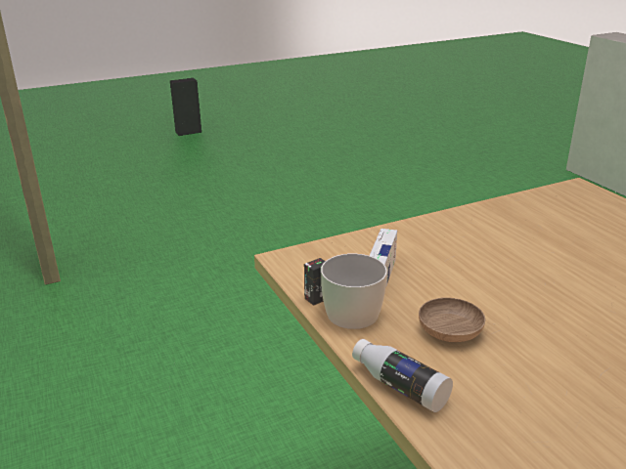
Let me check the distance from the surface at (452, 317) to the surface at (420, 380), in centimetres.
20

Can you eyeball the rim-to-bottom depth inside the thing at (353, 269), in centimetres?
8

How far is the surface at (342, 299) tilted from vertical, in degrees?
3

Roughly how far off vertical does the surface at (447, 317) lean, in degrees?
87

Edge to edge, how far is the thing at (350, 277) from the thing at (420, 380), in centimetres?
6

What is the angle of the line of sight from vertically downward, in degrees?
62

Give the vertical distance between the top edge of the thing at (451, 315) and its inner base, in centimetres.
2

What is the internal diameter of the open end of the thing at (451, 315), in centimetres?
9

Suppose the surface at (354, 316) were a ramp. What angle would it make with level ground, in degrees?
81

